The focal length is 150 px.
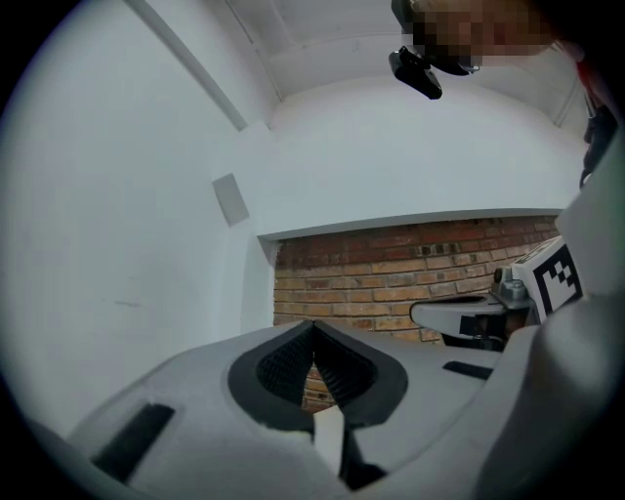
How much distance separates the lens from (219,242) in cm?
62.8

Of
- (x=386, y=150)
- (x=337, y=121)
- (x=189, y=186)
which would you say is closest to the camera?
(x=189, y=186)

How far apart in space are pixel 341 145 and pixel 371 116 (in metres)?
0.352

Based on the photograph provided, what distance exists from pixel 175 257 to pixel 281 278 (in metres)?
0.486

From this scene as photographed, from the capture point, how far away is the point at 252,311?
0.588 meters

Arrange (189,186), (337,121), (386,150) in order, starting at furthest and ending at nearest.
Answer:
(337,121) > (386,150) > (189,186)

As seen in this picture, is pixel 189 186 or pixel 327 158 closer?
pixel 189 186

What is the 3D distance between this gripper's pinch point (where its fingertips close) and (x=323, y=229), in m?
0.529

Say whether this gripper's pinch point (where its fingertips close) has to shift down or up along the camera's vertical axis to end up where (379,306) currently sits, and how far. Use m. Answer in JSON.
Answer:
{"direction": "down", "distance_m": 0.191}

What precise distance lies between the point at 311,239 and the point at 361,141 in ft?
1.970

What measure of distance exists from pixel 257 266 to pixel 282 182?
451 mm

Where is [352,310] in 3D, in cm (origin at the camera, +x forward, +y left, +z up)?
(59.0, -17.0, -26.7)

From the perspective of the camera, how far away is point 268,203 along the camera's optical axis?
71.4 cm

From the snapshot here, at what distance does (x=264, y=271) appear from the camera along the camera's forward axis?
702mm

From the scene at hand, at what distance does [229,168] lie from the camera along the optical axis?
58.2 centimetres

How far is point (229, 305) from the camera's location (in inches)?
21.79

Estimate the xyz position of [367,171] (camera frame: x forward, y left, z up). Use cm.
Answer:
(59.2, -24.7, 34.2)

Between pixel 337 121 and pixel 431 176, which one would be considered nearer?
pixel 431 176

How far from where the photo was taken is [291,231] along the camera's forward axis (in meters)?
0.646

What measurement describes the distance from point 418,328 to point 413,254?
314 mm

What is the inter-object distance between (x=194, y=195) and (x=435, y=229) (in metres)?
1.083

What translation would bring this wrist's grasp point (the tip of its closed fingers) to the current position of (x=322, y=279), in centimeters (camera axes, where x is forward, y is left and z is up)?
(56.4, -4.1, -9.6)

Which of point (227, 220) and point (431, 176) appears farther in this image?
point (227, 220)

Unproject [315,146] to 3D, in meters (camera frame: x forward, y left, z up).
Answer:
(0.748, -0.021, 0.580)

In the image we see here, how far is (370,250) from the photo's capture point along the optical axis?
64.1cm

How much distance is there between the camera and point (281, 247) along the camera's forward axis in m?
0.802

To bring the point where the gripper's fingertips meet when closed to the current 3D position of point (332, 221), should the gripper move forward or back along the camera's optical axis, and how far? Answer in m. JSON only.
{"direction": "forward", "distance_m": 0.466}
